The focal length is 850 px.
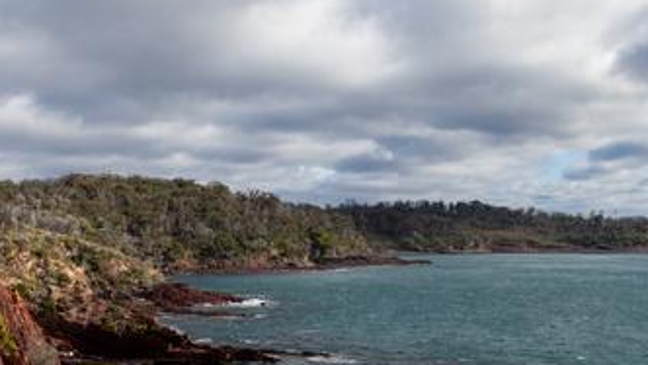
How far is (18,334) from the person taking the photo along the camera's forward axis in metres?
24.9

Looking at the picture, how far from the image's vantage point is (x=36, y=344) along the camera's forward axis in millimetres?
25764

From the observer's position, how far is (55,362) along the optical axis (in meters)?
25.9

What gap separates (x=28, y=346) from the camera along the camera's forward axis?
25.3 metres
